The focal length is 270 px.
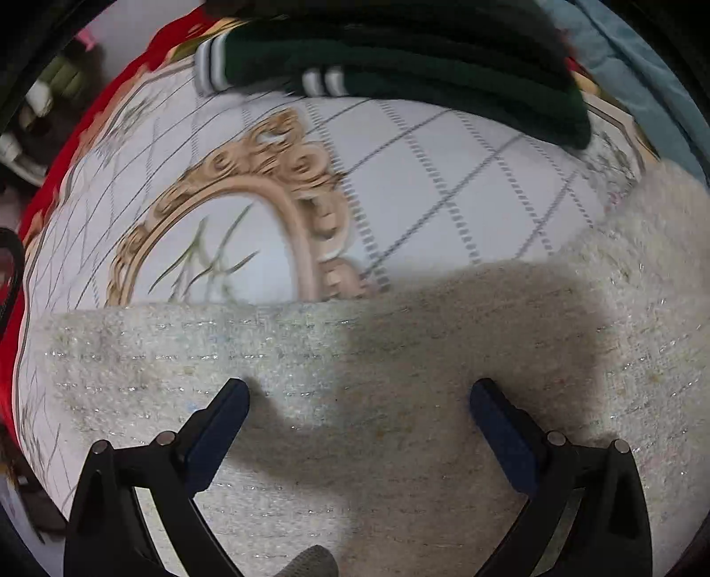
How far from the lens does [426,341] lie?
0.12 meters

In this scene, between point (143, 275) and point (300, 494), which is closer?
point (300, 494)

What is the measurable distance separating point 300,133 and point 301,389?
164 mm

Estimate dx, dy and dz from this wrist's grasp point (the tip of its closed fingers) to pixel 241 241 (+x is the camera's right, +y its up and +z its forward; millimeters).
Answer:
(-63, 67, 6)

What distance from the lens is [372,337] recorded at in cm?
12.3

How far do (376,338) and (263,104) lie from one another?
215 mm

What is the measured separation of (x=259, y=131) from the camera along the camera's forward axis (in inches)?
6.63

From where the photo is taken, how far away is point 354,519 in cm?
10.2

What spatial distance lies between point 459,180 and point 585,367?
0.13 meters

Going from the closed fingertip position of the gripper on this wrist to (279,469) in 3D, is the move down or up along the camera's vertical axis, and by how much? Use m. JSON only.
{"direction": "down", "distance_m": 0.047}

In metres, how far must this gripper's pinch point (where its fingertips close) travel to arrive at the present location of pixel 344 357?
0.01

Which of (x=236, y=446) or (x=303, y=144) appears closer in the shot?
(x=236, y=446)

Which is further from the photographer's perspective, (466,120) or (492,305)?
(466,120)

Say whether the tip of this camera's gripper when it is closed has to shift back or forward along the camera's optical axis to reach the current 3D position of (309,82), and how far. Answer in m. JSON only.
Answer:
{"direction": "forward", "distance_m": 0.033}

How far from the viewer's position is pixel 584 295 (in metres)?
0.11

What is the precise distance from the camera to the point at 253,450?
11.2 cm

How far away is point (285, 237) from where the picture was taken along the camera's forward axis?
135 millimetres

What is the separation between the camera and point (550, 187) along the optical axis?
0.13 metres

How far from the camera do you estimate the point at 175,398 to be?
11.9 centimetres

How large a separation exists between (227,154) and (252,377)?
0.16 m

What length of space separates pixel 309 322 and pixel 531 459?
0.349ft

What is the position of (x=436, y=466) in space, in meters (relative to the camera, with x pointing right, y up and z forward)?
(0.038, -0.078, 0.106)

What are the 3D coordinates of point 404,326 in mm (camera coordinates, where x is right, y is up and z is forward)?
(22, -12, 123)

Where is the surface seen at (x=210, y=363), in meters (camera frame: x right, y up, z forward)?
(-0.075, -0.032, 0.123)

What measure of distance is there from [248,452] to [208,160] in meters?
0.20
